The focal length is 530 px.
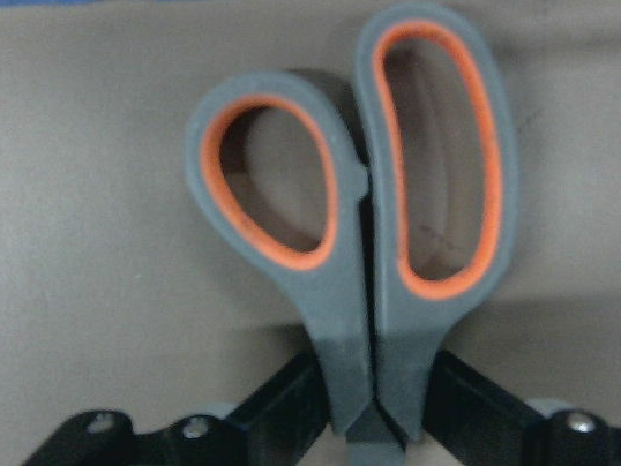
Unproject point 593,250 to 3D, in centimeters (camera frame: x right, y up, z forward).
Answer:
(7.8, -0.5, 14.4)

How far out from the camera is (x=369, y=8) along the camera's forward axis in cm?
14.2

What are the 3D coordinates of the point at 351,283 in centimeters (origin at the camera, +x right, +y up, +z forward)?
(1.0, -1.2, 12.6)

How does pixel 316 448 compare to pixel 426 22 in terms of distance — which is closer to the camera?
pixel 426 22

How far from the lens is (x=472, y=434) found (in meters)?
0.115

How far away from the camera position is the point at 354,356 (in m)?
0.126

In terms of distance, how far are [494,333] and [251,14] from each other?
109mm

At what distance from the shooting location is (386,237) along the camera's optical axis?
0.127 m

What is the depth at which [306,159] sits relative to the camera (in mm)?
145

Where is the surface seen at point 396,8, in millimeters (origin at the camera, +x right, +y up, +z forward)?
(21, 55, 131)

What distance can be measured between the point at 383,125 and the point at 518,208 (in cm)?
4.6

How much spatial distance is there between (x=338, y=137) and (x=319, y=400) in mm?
64

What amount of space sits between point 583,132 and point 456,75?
3.8 centimetres

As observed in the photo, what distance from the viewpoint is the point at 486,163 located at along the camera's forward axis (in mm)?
138

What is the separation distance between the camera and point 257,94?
0.436 ft

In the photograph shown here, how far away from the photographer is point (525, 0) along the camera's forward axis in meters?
0.140

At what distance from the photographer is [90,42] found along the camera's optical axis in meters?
0.144

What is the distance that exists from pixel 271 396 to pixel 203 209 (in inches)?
1.99

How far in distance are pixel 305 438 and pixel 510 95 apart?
10.3 cm
